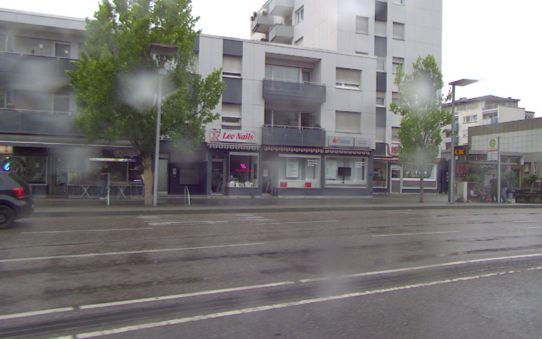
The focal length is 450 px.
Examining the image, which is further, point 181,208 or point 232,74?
point 232,74

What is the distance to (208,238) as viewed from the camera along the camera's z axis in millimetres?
8935

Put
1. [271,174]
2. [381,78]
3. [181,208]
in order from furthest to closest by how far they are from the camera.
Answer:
[381,78], [271,174], [181,208]

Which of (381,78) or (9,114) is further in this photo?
(381,78)

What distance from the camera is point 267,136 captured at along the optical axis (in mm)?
27316

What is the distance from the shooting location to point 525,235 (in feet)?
35.3

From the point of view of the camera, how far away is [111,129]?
18565 mm

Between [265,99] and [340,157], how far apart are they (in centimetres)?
632

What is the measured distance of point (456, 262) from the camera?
7.22 meters

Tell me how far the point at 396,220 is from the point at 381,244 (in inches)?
172

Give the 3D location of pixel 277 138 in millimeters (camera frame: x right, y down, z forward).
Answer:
(416, -1829, 27958)

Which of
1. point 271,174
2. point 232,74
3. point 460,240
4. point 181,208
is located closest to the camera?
point 460,240

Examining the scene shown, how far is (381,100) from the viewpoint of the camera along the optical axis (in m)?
36.9

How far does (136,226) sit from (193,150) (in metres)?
18.6

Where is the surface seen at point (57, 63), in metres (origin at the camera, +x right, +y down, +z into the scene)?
(-11.04, -5.26, 22.98)

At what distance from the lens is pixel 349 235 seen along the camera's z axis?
9.97 metres

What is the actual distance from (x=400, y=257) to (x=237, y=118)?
2035 centimetres

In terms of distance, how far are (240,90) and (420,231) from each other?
712 inches

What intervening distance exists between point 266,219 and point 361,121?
63.8ft

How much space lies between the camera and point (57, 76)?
79.4 ft

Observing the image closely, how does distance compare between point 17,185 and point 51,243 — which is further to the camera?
point 17,185

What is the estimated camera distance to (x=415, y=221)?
41.7ft

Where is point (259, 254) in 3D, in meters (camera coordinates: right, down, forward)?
(-0.69, 4.96, 27.24)
